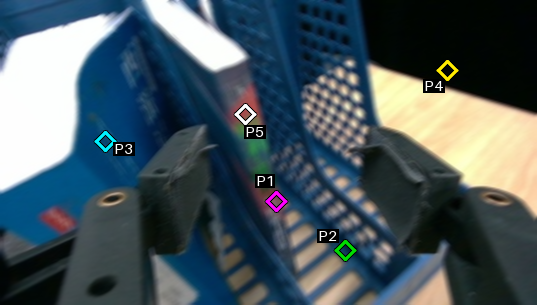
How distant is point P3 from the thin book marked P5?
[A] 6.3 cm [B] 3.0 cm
[A] 6.3 cm
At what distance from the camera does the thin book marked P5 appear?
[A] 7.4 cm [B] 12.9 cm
[B] 12.9 cm
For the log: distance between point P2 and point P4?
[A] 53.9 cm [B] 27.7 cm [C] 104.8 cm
[C] 104.8 cm
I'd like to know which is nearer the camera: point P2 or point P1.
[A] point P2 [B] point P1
[B] point P1
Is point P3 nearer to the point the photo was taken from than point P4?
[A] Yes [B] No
[A] Yes
